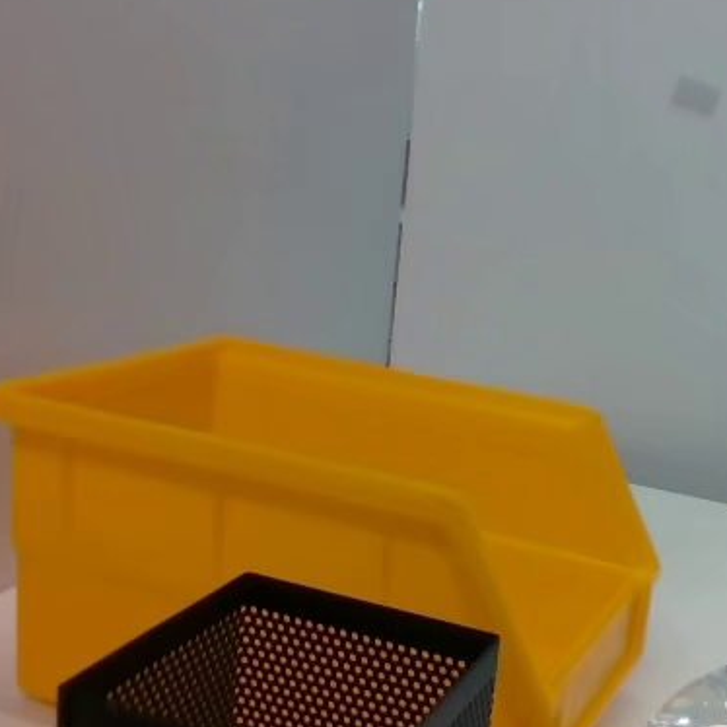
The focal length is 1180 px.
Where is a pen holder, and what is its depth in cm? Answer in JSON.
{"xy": [280, 694], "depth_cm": 30.5}
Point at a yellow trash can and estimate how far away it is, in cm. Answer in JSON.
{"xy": [173, 471], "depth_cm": 39.5}
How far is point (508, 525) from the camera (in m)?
0.49
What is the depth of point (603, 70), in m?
0.82
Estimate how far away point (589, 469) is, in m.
0.47
